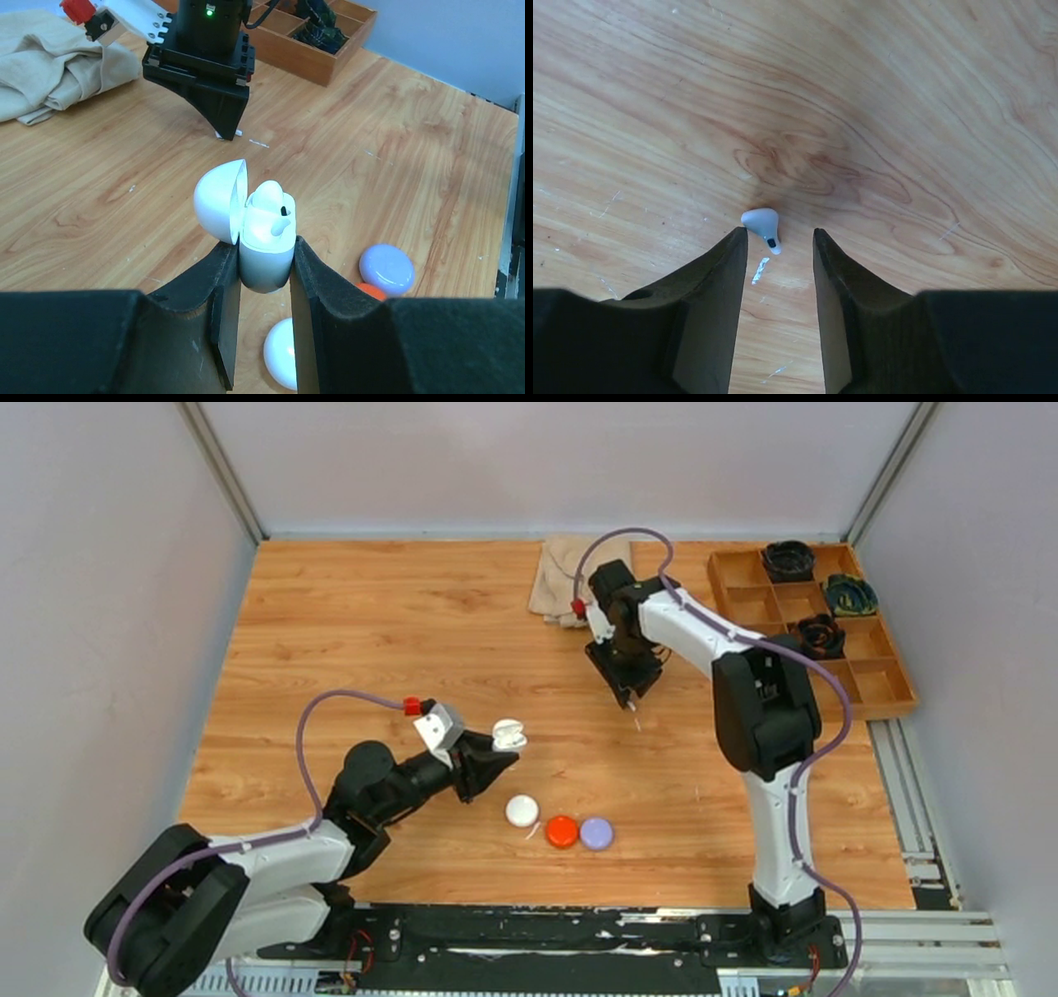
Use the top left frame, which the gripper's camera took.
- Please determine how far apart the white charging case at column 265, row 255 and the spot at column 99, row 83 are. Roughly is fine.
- 36 centimeters.
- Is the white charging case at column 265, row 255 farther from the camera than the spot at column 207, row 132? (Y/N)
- N.
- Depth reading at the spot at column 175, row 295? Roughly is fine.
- 8 centimeters.
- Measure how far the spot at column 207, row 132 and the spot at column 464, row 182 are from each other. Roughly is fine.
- 33 centimeters.
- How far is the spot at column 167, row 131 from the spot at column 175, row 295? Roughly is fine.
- 34 centimeters.
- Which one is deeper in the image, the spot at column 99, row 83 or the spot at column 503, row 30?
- The spot at column 503, row 30.
